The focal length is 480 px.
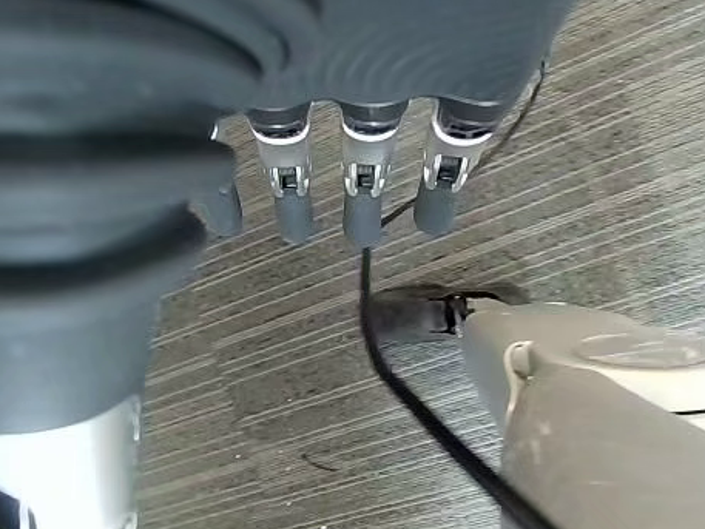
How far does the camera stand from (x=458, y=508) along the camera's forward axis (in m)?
0.569

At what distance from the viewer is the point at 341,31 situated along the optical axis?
0.076 metres

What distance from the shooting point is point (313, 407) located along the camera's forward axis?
1.933ft

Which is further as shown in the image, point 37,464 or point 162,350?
point 162,350

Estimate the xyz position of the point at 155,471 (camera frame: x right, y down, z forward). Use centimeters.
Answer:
(-26.8, 28.1, 62.2)

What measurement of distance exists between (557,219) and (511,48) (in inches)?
19.36

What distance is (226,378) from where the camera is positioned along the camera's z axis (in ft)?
1.979

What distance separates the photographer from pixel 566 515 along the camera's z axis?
15.1 centimetres

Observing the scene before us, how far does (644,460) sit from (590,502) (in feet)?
0.081

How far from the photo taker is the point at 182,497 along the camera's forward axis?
2.029ft

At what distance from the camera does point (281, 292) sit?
0.589 metres

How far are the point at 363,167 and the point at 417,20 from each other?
0.098 metres

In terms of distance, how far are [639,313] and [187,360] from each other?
52.8 centimetres

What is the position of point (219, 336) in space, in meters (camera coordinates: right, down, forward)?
(-0.170, 0.093, 0.601)

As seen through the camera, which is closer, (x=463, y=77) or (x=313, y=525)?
(x=463, y=77)

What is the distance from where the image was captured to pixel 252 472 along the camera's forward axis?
60.4 cm

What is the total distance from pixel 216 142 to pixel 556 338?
25.6 centimetres

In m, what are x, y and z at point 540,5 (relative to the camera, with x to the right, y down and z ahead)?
(0.029, -0.040, 0.082)

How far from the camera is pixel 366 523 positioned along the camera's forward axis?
586 mm

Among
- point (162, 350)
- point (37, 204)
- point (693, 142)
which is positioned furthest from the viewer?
point (162, 350)

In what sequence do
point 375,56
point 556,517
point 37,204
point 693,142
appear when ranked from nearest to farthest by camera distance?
point 37,204
point 375,56
point 556,517
point 693,142

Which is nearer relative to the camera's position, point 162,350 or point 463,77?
point 463,77

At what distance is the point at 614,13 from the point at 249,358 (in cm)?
54.6
